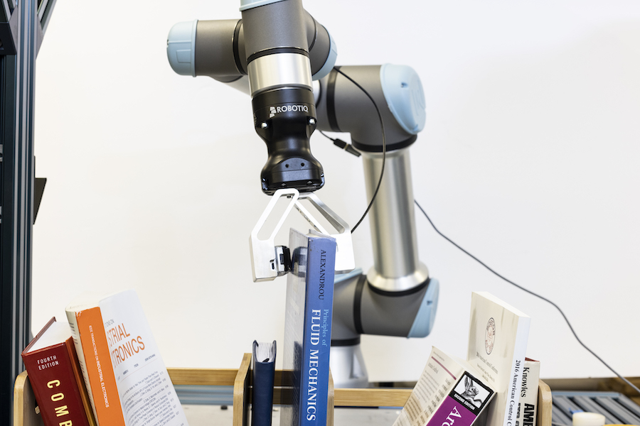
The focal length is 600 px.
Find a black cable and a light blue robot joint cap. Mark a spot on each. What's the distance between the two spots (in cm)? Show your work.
Black cable: pixel (384, 146), depth ≈ 96.5 cm
Light blue robot joint cap: pixel (404, 96), depth ≈ 108.2 cm
Offset across the image ≈ 11.5 cm
Depth offset = 108.2 - 96.5 = 11.7 cm
Distance = √(offset across the image² + depth offset²) = √(11.5² + 11.7²) = 16.4 cm
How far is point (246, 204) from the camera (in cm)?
150.8
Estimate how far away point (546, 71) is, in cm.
153.8
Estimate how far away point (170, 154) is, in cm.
148.2
